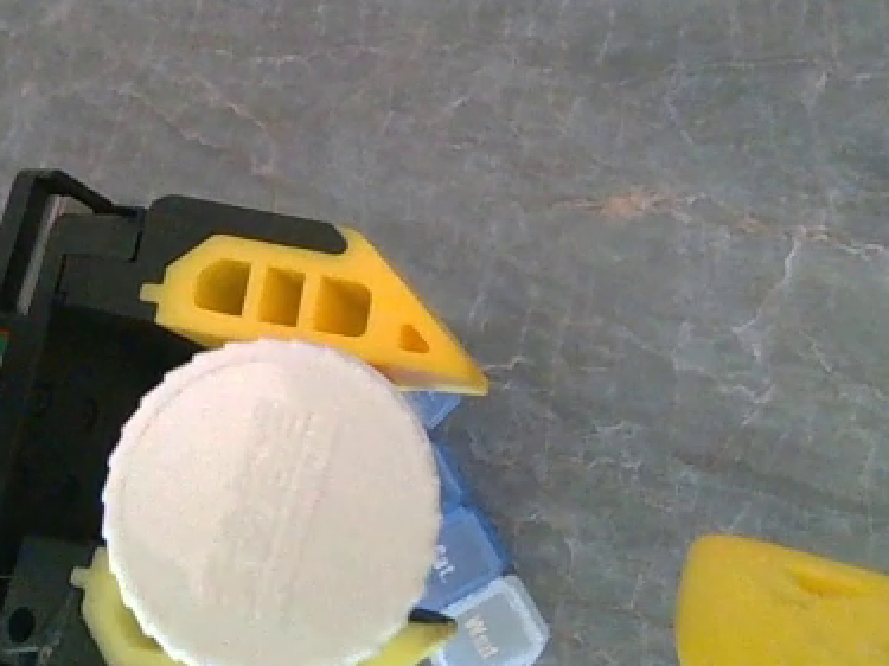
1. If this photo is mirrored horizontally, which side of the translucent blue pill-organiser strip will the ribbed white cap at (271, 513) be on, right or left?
Right.
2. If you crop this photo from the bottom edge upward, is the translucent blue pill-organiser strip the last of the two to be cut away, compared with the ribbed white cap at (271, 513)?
No.
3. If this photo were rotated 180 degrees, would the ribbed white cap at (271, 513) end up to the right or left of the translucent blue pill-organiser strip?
Right.
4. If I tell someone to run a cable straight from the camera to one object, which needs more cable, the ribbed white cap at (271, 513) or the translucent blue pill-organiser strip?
The translucent blue pill-organiser strip.
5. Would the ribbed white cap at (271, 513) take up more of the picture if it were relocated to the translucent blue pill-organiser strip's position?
No.
